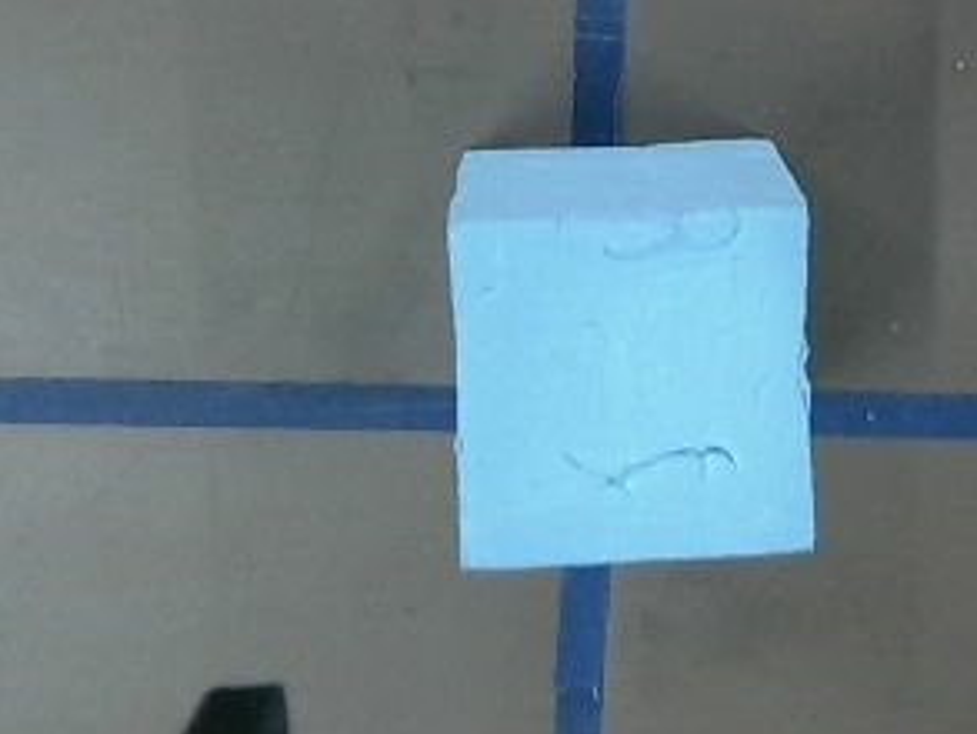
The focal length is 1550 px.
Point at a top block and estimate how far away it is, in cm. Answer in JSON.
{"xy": [625, 278], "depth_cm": 25.1}
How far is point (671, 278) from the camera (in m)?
0.25
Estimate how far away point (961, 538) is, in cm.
32.6
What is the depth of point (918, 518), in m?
0.33
